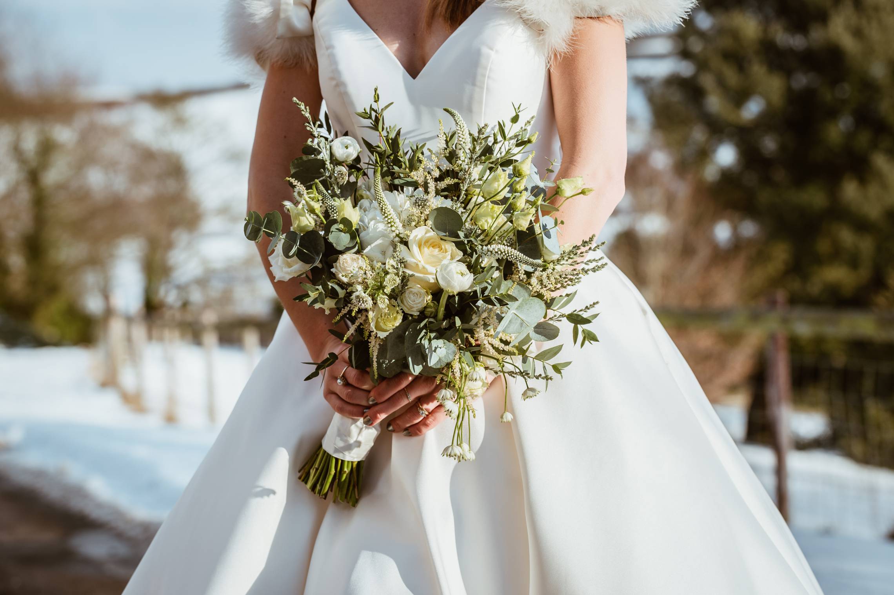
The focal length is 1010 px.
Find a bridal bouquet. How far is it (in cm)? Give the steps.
Position in the image: (427, 268)
Edge pixels: (356, 504), (445, 111)
Apparent span = √((445 - 356)² + (504 - 111)²) = 403 px
Real span ≈ 45.0 cm
Depth = focal length · real span / apparent span = 1010 · 45.0 / 403 = 112.8 cm
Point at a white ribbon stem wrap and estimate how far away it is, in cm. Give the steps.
Position in the image: (349, 438)
Edge pixels: (323, 439), (378, 434)
Apparent span = √((378 - 323)² + (439 - 434)²) = 55 px
Real span ≈ 6.8 cm
Depth = focal length · real span / apparent span = 1010 · 6.8 / 55 = 124.9 cm
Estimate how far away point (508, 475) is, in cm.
122.5
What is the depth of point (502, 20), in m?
1.300
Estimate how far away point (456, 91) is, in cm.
129.8
